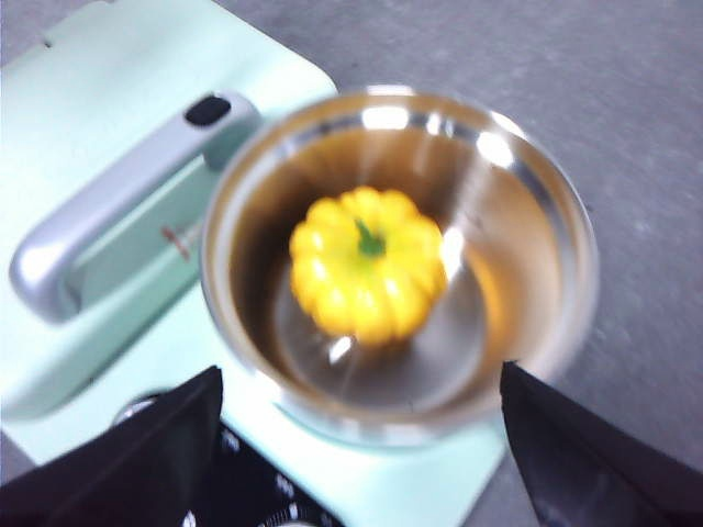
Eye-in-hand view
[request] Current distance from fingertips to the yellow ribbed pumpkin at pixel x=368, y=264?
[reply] 111 millimetres
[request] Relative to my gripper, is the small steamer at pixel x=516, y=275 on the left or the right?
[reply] right
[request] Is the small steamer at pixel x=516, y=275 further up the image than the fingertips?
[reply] yes
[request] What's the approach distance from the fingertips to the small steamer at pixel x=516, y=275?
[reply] 116 millimetres
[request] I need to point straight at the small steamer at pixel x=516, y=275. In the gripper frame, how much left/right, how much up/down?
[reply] right: 75 millimetres and down: 20 millimetres
